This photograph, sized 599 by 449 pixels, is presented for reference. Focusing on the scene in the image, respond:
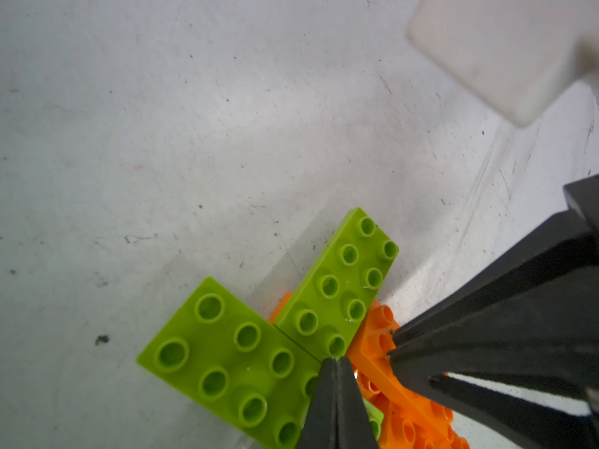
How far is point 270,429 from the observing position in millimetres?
89

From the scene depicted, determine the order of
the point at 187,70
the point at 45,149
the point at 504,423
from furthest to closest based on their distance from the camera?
the point at 187,70 → the point at 45,149 → the point at 504,423

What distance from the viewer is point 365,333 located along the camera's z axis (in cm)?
10.9

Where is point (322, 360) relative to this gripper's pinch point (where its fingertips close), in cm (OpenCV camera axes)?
(-0.1, 0.0, 0.4)

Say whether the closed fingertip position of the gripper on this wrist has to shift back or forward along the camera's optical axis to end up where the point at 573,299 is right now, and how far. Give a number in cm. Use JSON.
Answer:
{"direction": "back", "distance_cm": 3.9}

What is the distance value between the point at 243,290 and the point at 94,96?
0.298 feet

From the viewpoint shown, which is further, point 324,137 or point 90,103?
point 324,137

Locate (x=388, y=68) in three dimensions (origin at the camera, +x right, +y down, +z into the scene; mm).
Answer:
(61, -99, 166)

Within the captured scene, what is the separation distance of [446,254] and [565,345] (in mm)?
116

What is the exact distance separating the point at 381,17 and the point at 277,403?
220mm

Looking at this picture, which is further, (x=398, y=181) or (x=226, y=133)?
(x=398, y=181)

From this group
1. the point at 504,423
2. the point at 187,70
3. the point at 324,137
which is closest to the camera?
the point at 504,423

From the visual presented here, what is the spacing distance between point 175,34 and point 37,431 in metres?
0.145

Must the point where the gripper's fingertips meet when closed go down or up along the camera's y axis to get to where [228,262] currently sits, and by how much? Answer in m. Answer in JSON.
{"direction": "up", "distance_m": 0.035}

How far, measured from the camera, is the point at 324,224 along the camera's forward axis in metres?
0.131

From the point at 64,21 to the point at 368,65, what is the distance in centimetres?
14.6

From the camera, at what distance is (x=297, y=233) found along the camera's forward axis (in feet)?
0.411

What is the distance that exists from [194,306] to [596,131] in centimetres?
49.6

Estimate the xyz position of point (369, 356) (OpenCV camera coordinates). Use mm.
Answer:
(30, 53, 105)

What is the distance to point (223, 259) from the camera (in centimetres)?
11.2

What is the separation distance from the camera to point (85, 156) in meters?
0.101

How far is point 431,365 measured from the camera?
84 mm

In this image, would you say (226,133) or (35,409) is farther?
(226,133)

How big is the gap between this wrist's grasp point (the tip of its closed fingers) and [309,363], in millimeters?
6

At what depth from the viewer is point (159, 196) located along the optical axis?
107mm

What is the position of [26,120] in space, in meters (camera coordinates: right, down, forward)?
(-0.093, -0.033, 0.097)

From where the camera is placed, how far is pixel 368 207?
14.3 cm
